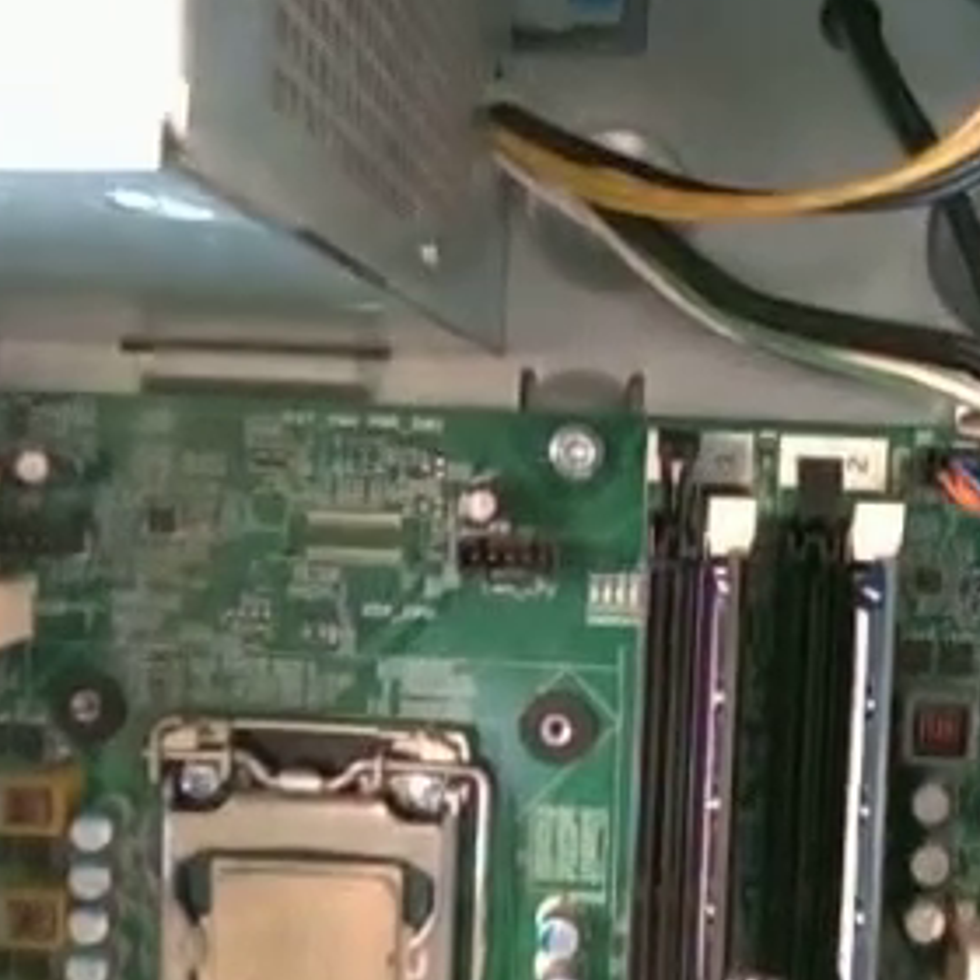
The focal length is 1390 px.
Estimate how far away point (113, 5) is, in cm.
7.4
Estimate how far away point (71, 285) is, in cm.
14.9
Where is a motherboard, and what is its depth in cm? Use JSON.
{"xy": [155, 810], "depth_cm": 21.9}
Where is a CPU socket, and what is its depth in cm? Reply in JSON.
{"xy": [313, 852], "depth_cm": 21.6}
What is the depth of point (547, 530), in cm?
21.7
